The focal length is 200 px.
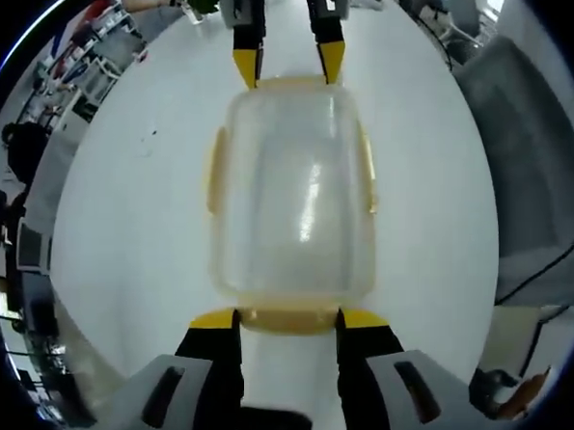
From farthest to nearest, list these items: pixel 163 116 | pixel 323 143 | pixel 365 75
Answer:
pixel 163 116, pixel 365 75, pixel 323 143

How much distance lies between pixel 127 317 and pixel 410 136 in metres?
0.515

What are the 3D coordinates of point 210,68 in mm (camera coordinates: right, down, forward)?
(-168, -320, 343)

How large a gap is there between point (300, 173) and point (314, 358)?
19.6 cm

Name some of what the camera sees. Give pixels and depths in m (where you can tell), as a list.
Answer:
- clear plastic container [289,195]
- round white table [120,223]: 0.280 m

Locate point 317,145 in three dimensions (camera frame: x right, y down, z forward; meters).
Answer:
(0.030, -0.068, 0.189)

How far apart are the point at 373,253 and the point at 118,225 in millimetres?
408

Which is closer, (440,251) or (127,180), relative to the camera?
(440,251)

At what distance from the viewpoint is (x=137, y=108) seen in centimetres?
37.3

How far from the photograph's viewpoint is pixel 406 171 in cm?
21.6

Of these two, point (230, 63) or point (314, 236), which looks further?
point (230, 63)

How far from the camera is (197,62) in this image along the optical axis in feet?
1.214

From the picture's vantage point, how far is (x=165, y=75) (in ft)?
1.280

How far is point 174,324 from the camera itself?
21.8 cm

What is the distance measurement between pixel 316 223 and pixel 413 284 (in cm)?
13.2

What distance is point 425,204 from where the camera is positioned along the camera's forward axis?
20.2cm

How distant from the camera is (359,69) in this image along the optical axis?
10.62 inches

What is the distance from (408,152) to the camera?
0.220 meters
